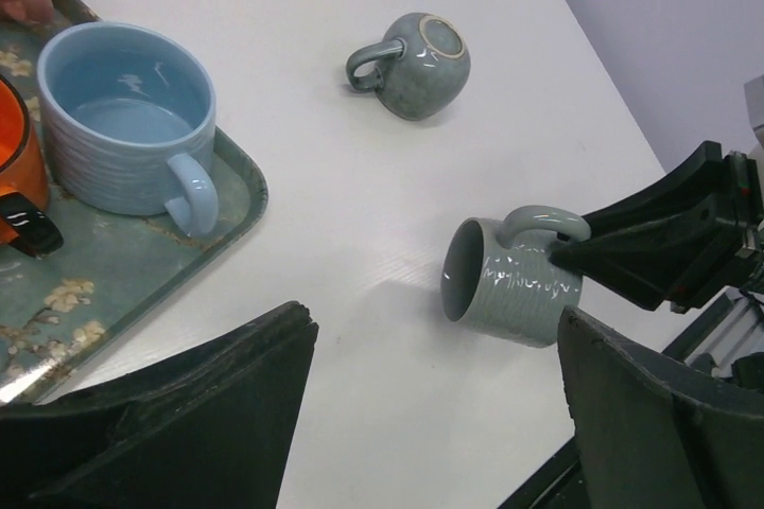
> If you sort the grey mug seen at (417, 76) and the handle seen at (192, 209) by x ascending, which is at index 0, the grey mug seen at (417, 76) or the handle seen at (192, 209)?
The handle
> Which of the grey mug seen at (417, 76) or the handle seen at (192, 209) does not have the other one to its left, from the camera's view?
The handle
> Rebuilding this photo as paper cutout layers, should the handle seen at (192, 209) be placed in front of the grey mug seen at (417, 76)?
Yes
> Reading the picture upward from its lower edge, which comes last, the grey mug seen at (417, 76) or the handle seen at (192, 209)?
The grey mug
